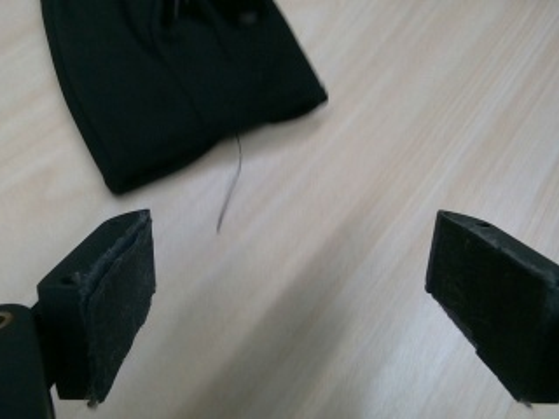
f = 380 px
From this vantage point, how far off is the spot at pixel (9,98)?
About 14.6 centimeters.
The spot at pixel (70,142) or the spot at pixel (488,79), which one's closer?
That's the spot at pixel (70,142).
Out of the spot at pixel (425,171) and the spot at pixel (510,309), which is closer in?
The spot at pixel (510,309) is closer to the camera.
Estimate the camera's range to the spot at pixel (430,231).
Estimated at 15.0 centimeters.
